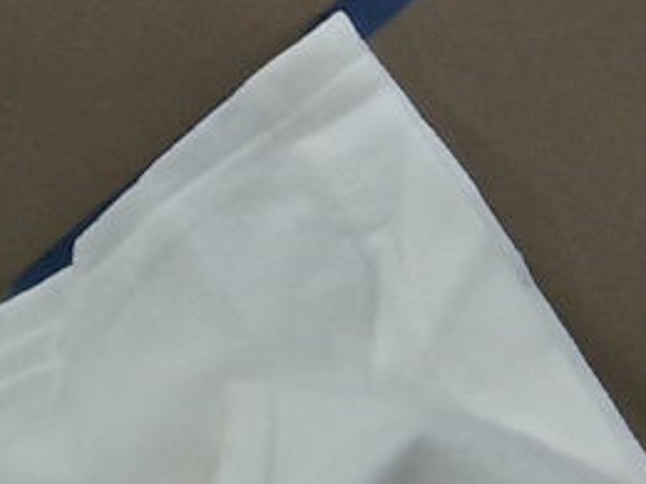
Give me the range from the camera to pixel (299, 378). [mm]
224 millimeters
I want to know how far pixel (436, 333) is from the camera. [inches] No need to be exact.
9 inches
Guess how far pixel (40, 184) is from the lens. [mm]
230 millimeters
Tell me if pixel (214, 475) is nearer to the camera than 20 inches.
yes
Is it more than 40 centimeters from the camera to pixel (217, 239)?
no
